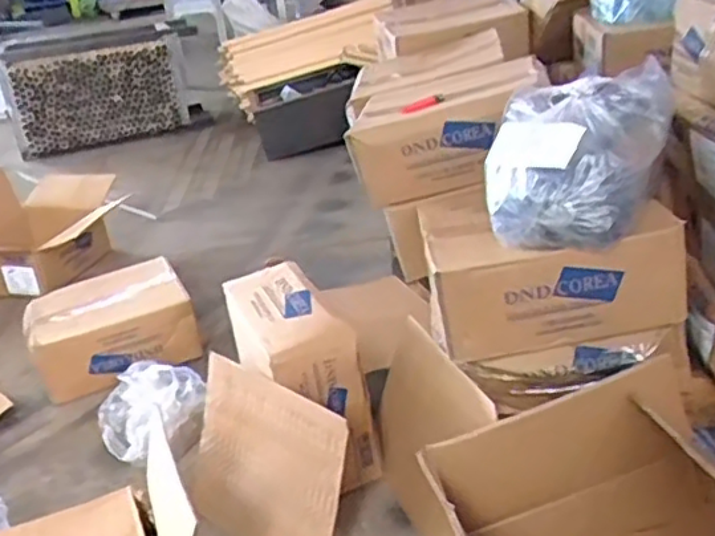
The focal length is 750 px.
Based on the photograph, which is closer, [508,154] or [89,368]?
[508,154]

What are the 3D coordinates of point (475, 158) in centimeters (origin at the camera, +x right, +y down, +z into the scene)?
(19.2, -17.8, 121.6)

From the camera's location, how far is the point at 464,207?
1173mm

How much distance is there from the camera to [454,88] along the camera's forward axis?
1.475m

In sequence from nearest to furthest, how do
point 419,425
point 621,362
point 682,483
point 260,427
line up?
point 682,483 → point 621,362 → point 260,427 → point 419,425

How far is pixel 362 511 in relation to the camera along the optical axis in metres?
1.171

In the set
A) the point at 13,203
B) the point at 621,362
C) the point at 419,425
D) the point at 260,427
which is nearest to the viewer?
the point at 621,362

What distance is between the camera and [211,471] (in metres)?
1.201

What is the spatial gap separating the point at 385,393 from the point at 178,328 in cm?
54.3

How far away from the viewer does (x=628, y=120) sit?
954mm

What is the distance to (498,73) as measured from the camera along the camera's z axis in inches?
56.46

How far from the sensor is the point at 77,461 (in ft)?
4.664

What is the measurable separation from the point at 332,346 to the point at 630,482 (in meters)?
0.447

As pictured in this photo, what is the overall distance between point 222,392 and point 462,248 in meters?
0.446

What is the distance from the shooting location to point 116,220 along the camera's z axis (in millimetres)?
2640

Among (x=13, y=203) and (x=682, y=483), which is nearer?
(x=682, y=483)

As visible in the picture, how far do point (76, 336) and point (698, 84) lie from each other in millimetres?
1250

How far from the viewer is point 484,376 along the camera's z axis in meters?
1.040

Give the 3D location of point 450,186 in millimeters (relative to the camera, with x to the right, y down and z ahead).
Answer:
(158, -139, 1268)

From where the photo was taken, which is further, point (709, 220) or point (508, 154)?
point (709, 220)

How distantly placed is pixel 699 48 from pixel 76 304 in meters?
1.394

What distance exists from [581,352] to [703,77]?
0.406 metres

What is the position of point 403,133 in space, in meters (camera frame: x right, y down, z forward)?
(0.077, -0.223, 1.238)
